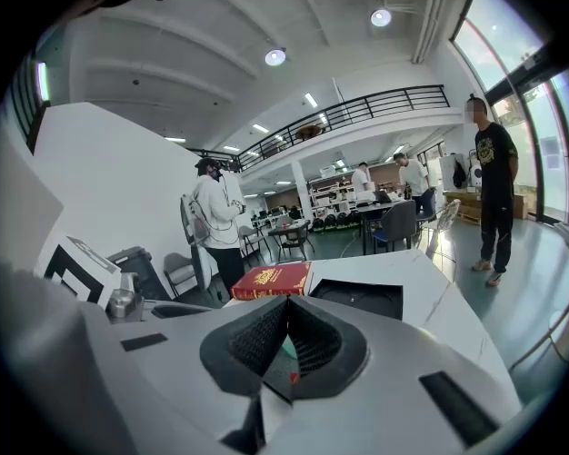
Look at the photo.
1. How far is point 327,244 away from point 236,172? Answer in m.
4.37 m
2. How far is point 300,174 away from point 246,237? Answer in m.
2.46 m
3. How far is point 348,253 away from point 378,288? Answer in m.
1.98 m
4. depth from camera for point 378,288
Answer in m.
0.28 m
5. Can you tell how far point 300,174 is from the camera? Answer in m.
4.01 m
